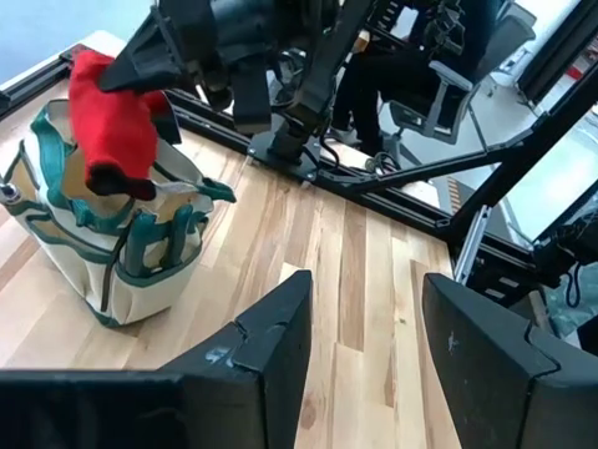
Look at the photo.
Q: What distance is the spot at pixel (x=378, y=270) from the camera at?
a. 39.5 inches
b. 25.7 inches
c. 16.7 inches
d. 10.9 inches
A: b. 25.7 inches
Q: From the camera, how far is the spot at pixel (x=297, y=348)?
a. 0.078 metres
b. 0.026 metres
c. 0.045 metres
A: a. 0.078 metres
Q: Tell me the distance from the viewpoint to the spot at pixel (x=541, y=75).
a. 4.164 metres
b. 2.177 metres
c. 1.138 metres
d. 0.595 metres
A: a. 4.164 metres
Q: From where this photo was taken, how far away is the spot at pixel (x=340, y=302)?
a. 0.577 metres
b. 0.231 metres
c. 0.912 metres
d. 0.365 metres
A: a. 0.577 metres
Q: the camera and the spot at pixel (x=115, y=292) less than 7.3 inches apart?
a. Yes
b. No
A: b. No
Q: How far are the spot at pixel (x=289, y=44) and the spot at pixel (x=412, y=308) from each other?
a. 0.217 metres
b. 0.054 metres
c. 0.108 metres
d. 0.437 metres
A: d. 0.437 metres
